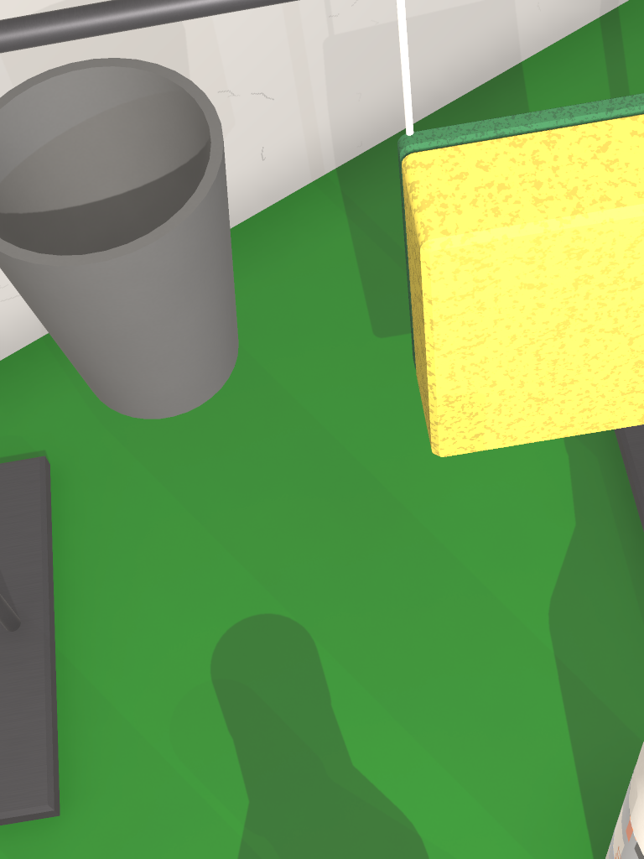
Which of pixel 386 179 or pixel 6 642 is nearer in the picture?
pixel 6 642

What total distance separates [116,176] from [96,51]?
0.651 feet

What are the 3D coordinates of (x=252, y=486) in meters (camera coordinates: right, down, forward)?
(-0.031, 0.025, 0.587)

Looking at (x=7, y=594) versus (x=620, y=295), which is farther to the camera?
(x=7, y=594)

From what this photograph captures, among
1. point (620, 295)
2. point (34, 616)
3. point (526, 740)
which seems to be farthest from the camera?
point (34, 616)

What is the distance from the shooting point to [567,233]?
1.049ft

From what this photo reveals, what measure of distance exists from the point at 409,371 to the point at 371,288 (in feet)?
0.169

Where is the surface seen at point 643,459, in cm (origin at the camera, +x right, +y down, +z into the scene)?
(13.6, 1.3, 56.0)

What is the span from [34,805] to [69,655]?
0.067m

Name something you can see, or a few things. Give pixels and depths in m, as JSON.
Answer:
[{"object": "cup", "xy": [109, 190], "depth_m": 0.363}]

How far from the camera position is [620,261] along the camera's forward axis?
13.07 inches

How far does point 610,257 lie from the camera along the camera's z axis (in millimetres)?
330

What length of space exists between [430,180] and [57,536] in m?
0.314

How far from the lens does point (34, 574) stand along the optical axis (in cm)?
56.3

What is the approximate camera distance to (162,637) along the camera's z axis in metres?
0.555

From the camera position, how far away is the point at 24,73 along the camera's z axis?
0.524 metres

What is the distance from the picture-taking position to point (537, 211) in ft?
1.046

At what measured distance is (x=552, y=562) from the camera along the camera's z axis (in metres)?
0.553
